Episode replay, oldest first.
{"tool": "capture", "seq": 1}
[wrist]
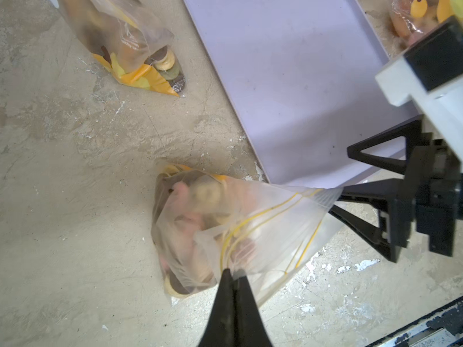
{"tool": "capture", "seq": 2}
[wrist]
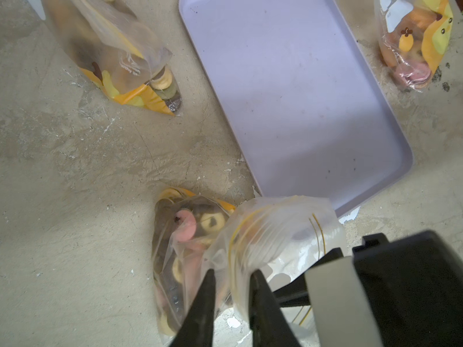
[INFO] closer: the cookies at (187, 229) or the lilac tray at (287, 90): The cookies.
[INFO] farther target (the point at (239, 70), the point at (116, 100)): The point at (239, 70).
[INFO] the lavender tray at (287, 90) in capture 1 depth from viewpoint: 29.9 cm.
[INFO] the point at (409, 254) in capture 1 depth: 28.8 cm.
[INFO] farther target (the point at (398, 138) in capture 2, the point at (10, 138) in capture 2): The point at (398, 138) in capture 2.
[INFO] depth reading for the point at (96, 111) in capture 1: 27.0 cm.
